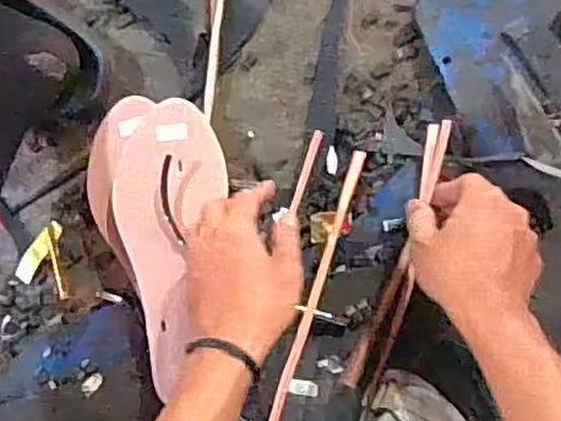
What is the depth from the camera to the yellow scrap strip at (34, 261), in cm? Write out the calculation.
Opposite edges: (54, 221), (61, 299)
Real span across the line of sight ≈ 6.9 cm
Apparent span = √((61 - 54)² + (299 - 221)²) = 78 px
Focal length ≈ 700 px
Depth = focal length × real span / apparent span = 700 × 6.9 / 78 = 61.9 cm
